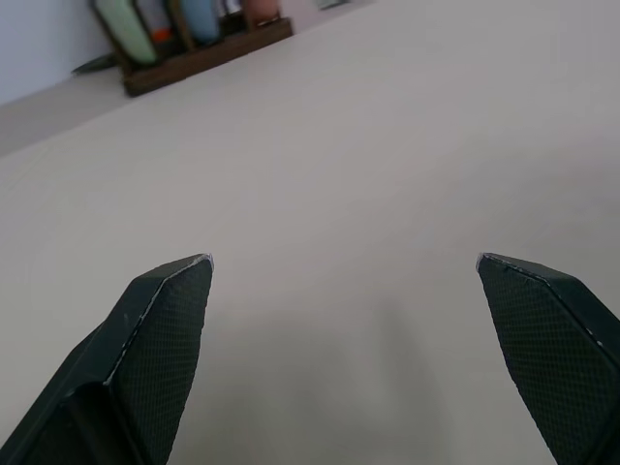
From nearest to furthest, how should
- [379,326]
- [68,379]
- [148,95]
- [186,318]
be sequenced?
1. [68,379]
2. [186,318]
3. [379,326]
4. [148,95]

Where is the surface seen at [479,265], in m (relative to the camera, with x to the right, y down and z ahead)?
(0.046, 0.009, 0.104)

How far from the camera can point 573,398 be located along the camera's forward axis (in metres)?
0.066

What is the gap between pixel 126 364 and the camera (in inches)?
2.30

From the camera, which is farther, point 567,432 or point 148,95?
point 148,95

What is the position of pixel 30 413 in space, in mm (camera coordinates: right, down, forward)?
(-40, 26, 54)

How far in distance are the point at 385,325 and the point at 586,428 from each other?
88 millimetres

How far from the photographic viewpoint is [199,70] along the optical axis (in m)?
0.455

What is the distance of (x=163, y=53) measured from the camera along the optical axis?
1.491ft

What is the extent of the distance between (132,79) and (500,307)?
1.559ft

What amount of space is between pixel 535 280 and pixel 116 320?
79 millimetres

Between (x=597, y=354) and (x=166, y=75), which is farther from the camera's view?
(x=166, y=75)

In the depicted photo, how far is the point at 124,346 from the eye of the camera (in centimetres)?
5.9

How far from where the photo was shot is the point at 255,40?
0.463 meters

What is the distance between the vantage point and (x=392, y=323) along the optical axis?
0.148 m

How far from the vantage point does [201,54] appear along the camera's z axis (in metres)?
0.450

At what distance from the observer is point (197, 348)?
0.088 metres

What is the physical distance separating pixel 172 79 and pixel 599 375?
19.18 inches

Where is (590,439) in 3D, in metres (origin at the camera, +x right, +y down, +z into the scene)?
(0.046, 0.034, 0.062)

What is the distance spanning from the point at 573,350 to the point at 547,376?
1.1cm

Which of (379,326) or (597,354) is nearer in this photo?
(597,354)

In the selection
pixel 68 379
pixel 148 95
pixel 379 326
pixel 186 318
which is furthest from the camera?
pixel 148 95
